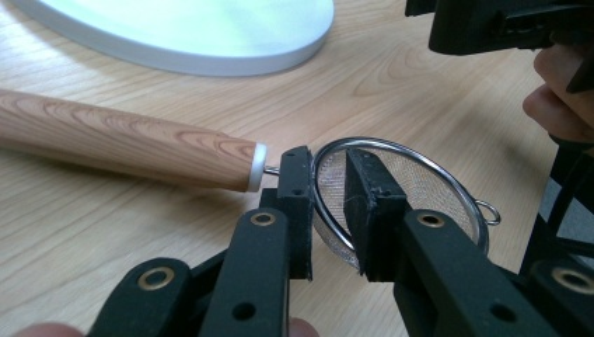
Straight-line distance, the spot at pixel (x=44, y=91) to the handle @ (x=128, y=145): 5.7 centimeters.
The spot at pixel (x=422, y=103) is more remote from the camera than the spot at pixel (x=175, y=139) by 11.2 centimeters.
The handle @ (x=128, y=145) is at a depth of 9.7 centimeters.
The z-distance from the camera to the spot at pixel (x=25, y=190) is 9.8 centimeters.
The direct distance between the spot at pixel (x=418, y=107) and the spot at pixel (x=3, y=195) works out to 21.4 centimeters.
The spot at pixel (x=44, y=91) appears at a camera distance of 12.0 centimeters.
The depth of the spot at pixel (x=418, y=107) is 20.8 centimeters.
